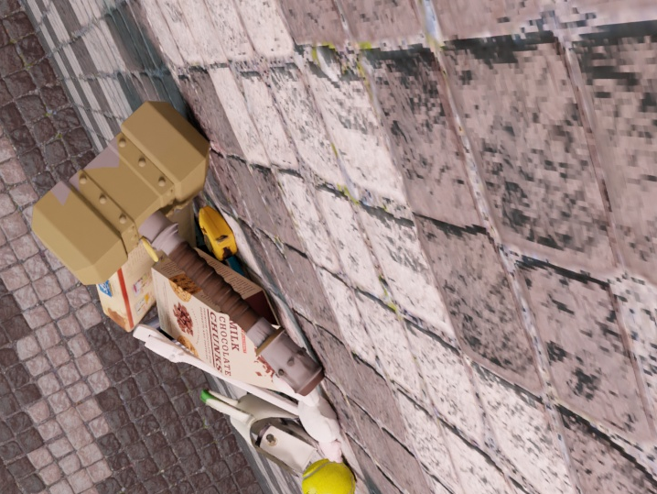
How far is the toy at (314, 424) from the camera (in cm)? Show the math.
Edges: (297, 392), (341, 462)
Actual size ≈ 9.2 cm
Size in pixels = √((341 − 297)² + (462 − 392)²) = 83 px
Focal length ≈ 840 px
Depth = focal length × actual size ÷ size in pixels = 840 × 9.2 ÷ 83 = 93.1 cm
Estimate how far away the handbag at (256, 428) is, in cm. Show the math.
Edges: (205, 390), (316, 460)
Actual size ≈ 19.0 cm
Size in pixels = √((316 − 205)² + (460 − 390)²) = 131 px
Depth = focal length × actual size ÷ size in pixels = 840 × 19.0 ÷ 131 = 121.8 cm
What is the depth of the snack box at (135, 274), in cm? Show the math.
Edges: (192, 219), (102, 310)
Actual size ≈ 17.5 cm
Size in pixels = √((192 − 102)² + (310 − 219)²) = 128 px
Depth = focal length × actual size ÷ size in pixels = 840 × 17.5 ÷ 128 = 114.8 cm
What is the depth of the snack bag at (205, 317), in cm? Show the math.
Edges: (154, 264), (285, 390)
Actual size ≈ 22.0 cm
Size in pixels = √((285 − 154)² + (390 − 264)²) = 182 px
Depth = focal length × actual size ÷ size in pixels = 840 × 22.0 ÷ 182 = 101.5 cm
